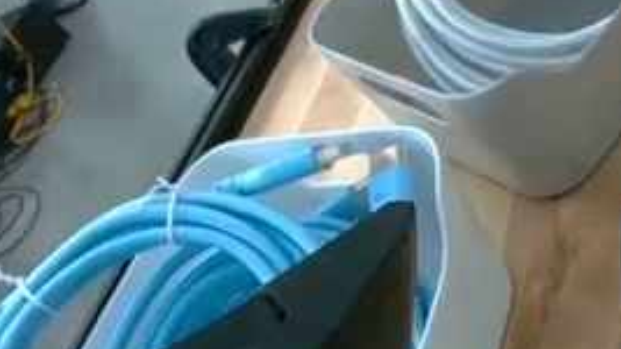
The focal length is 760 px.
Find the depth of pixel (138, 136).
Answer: About 97.8 inches from the camera.
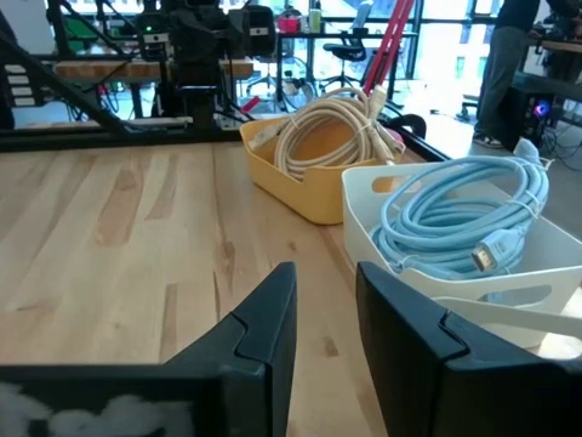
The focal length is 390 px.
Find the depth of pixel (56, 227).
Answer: About 17.7 inches from the camera.
